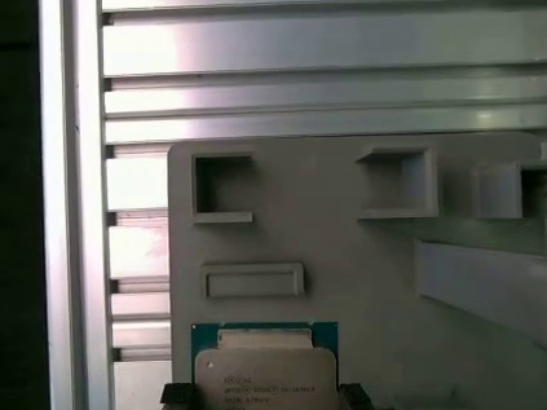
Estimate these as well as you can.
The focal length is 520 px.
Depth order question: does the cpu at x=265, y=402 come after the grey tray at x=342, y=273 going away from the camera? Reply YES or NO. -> NO
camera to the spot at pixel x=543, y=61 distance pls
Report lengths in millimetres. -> That's 318 millimetres.
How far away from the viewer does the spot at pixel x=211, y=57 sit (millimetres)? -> Roughly 303 millimetres from the viewpoint.
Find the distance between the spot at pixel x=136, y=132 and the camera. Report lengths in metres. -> About 0.300 metres from the camera.
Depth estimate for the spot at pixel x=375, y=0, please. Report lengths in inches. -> 12.2 inches from the camera.
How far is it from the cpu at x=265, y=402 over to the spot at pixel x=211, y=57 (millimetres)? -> I get 213 millimetres.
